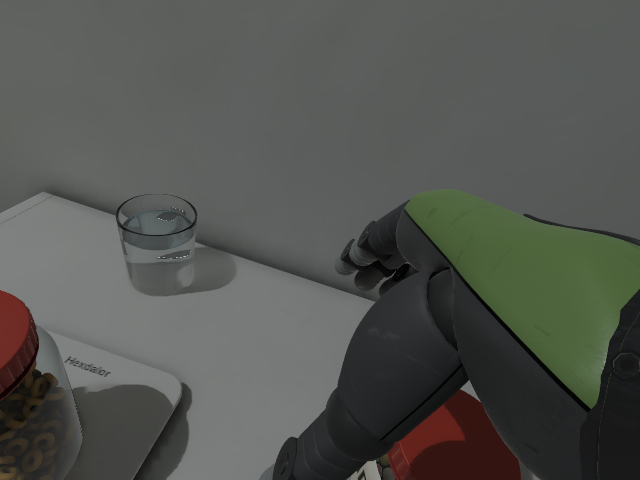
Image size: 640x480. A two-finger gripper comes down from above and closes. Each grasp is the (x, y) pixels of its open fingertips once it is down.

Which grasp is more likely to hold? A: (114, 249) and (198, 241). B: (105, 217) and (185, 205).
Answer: A

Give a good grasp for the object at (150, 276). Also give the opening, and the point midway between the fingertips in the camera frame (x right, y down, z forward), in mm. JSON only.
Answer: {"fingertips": [[114, 252], [200, 247]], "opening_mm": 90, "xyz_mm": [-185, 11, 411]}

